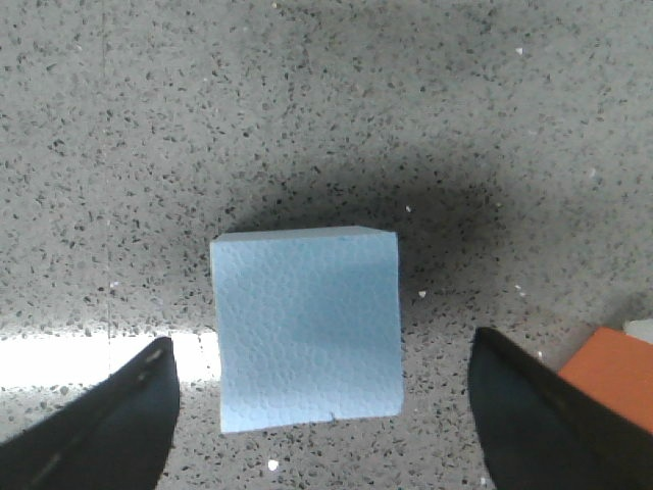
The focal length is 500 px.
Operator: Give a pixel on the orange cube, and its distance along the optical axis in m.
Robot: (x=610, y=378), 0.21 m
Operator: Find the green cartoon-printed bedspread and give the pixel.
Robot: This photo doesn't show any green cartoon-printed bedspread.
